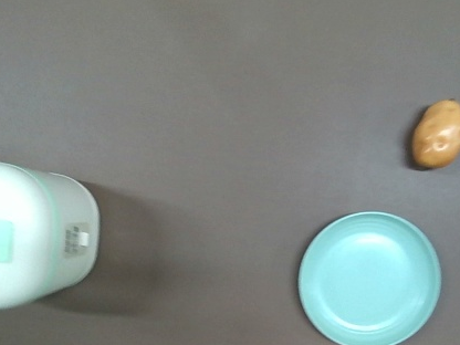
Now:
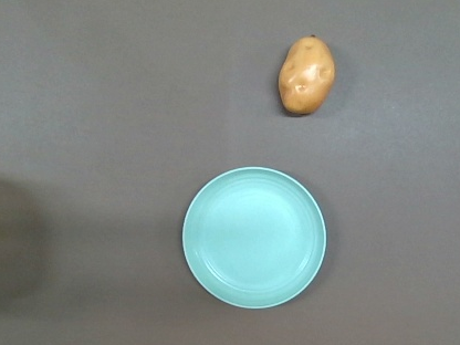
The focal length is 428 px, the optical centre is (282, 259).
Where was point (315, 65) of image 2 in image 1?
[455, 126]
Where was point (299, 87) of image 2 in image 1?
[437, 144]
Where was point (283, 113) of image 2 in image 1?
[409, 165]
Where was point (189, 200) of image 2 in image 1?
[310, 237]
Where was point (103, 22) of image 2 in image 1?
[254, 64]
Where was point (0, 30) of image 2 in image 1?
[157, 60]
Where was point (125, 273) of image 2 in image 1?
[232, 300]
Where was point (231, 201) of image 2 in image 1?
[350, 242]
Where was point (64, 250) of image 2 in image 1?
[176, 270]
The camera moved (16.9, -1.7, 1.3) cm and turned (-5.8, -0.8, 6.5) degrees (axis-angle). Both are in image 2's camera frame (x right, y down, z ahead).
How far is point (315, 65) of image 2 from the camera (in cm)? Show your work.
In image 1: (455, 126)
Lens distortion: small
Without the rotation = (455, 126) rotated by (5.8, 0.8, -6.5) degrees = (450, 56)
Disparity in x = 450 - 315 = 135 px
Pixels from centre = 450 - 282 = 168 px
Depth = (focal length · move right - pixels from centre · move ahead) / disparity = (428 · 16.9 - 168 · 1.3) / 135 = (7233.2 - 218.4) / 135 = 7014.8 / 135 = 52.0 cm
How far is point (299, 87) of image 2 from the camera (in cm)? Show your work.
In image 1: (437, 144)
Lens distortion: small
Without the rotation = (437, 144) rotated by (5.8, 0.8, -6.5) degrees = (432, 77)
Disparity in x = 432 - 299 = 133 px
Pixels from centre = 432 - 282 = 150 px
Depth = (focal length · move right - pixels from centre · move ahead) / disparity = (428 · 16.9 - 150 · 1.3) / 133 = (7233.2 - 195) / 133 = 7038.2 / 133 = 52.9 cm
